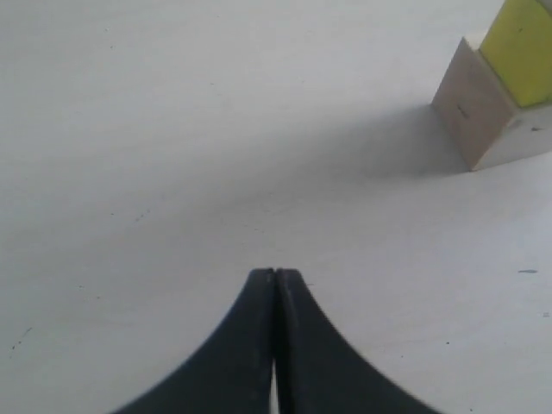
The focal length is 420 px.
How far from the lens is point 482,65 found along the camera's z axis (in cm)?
31.9

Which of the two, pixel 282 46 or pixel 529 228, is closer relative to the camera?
pixel 529 228

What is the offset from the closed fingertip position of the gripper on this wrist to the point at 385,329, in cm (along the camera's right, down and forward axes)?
(7.8, 6.9, 18.6)

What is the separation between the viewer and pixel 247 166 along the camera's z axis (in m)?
0.37

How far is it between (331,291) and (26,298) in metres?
0.23

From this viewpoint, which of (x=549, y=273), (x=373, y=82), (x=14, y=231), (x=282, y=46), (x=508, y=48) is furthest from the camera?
(x=282, y=46)

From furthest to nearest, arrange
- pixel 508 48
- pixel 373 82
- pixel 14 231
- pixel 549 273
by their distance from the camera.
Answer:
pixel 373 82 → pixel 14 231 → pixel 549 273 → pixel 508 48

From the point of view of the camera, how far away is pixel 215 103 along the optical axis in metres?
0.41

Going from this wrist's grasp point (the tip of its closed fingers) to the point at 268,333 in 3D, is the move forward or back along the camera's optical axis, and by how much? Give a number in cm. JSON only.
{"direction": "back", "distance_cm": 3.0}

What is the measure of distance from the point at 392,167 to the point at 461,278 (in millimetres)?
105

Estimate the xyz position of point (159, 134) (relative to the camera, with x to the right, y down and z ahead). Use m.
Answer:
(-0.106, -0.049, 0.393)

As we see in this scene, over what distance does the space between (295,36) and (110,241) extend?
276 mm

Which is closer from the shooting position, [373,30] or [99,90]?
[99,90]

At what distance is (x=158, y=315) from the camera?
314 millimetres

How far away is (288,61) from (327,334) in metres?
0.38

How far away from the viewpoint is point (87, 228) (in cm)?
34.9

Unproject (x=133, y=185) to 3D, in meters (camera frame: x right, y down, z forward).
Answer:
(-0.121, -0.002, 0.367)

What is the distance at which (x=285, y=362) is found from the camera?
0.292 feet

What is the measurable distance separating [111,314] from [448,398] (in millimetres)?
242

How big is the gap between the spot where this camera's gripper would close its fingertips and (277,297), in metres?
0.02

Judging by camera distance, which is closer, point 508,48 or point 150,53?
point 508,48

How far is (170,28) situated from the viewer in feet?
1.51

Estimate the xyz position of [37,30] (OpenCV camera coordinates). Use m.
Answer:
(-0.255, -0.169, 0.463)

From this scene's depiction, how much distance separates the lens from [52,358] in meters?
0.30

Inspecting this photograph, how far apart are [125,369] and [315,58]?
0.33 m

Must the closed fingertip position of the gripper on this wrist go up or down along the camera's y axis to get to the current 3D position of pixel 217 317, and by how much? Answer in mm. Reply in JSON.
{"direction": "down", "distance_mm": 64}

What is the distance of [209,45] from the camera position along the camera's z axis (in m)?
0.45
